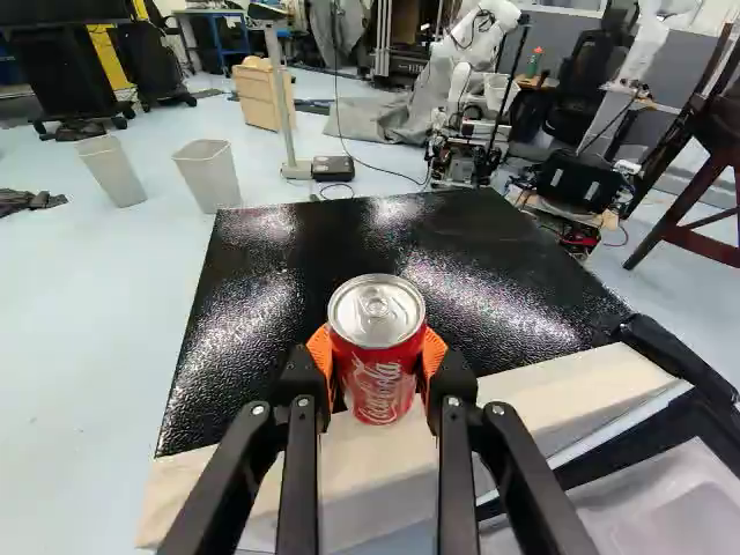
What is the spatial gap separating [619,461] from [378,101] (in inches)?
182.65

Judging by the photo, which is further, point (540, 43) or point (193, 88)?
point (193, 88)

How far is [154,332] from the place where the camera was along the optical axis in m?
1.15

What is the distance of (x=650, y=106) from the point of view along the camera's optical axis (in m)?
1.85

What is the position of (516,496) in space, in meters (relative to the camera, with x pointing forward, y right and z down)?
(0.096, 0.048, 0.074)

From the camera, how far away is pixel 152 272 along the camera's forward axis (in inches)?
55.51

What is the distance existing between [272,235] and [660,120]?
3248 millimetres

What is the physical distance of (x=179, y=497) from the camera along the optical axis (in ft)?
0.58

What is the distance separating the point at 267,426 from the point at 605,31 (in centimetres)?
257.1

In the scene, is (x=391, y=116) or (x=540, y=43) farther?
(x=391, y=116)

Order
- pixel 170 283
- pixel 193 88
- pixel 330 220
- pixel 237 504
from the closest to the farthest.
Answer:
pixel 237 504 < pixel 330 220 < pixel 170 283 < pixel 193 88

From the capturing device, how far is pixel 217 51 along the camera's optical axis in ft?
16.14

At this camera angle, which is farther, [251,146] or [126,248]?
[251,146]

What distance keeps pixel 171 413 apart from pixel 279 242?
224mm

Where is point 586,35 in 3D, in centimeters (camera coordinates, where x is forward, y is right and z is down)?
(165.1, 128.5, -157.3)

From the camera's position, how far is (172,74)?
3.40 m

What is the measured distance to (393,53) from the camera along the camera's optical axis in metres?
4.52

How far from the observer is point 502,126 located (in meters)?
1.93

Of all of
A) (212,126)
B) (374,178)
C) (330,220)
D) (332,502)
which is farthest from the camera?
(212,126)

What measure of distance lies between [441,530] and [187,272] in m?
1.69

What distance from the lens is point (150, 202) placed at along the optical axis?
189.6cm

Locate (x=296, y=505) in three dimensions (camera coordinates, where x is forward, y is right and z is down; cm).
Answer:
(8.5, -2.6, 6.8)

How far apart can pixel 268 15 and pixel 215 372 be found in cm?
216.0
